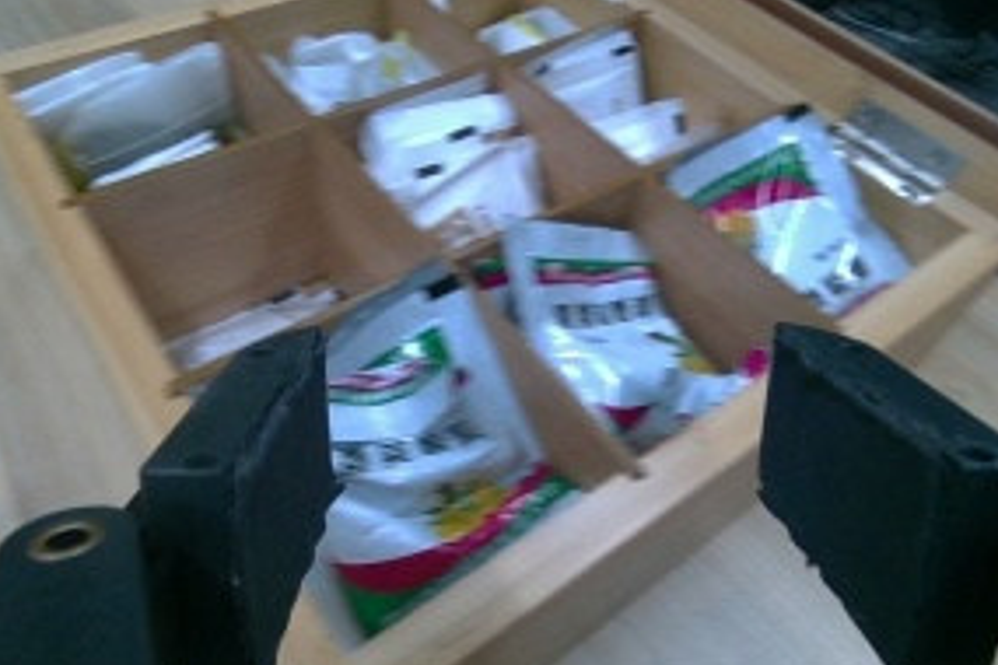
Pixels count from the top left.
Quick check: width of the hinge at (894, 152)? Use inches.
about 0.7 inches
